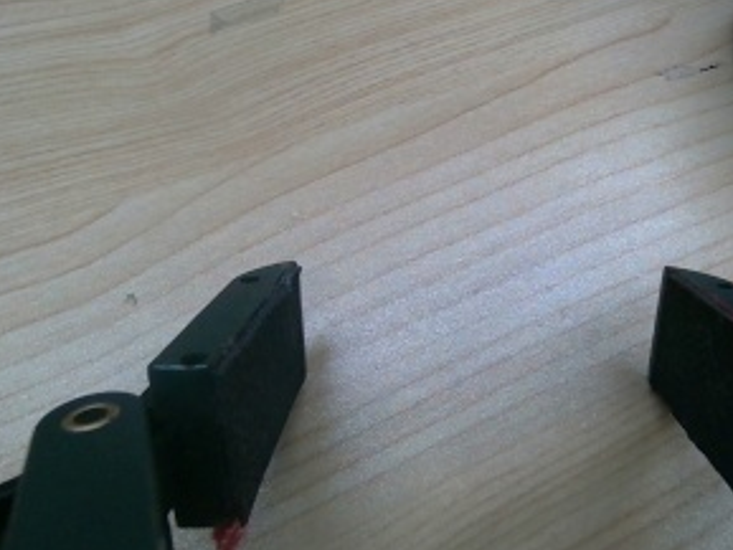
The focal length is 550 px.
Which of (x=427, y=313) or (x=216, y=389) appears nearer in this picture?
(x=216, y=389)

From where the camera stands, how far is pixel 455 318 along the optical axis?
0.523ft

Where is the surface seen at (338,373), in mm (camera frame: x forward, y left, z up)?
(152, 7, -27)

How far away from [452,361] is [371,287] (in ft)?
0.11

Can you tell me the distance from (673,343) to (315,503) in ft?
0.31

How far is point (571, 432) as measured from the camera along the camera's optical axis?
0.471 feet

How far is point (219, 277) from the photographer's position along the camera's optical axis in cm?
16.5

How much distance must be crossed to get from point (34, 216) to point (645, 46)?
0.725 ft

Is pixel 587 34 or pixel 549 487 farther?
pixel 587 34

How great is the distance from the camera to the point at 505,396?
149 millimetres

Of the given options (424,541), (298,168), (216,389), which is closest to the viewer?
(216,389)

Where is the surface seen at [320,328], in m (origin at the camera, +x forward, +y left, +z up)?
(0.158, 0.012, -0.015)

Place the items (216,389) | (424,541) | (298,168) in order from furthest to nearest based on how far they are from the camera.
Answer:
(298,168) → (424,541) → (216,389)

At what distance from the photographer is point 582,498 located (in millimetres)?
136

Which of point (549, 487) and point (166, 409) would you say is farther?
point (549, 487)

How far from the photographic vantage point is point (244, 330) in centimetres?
8.4

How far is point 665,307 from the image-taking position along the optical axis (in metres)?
0.13

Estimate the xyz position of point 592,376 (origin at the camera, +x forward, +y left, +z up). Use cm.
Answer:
(15.0, -6.4, -2.9)

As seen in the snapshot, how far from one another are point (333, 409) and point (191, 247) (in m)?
0.07

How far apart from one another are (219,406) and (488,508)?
0.290 ft

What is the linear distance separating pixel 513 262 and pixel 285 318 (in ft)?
0.29

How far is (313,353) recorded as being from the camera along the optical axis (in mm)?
154

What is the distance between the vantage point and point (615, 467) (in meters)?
0.14
